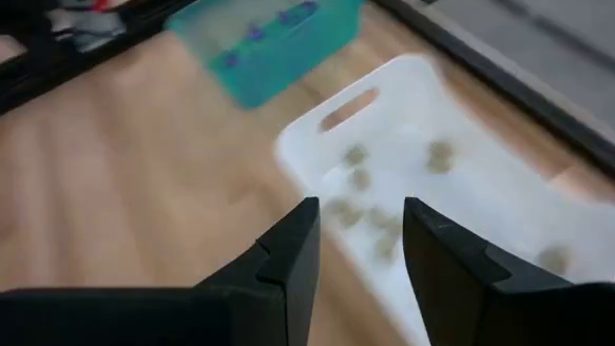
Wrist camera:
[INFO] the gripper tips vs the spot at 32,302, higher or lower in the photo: higher
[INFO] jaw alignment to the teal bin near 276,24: left 8.7 cm, up 6.4 cm
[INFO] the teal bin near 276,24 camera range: 43.3 cm
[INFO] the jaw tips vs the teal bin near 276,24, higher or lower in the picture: lower
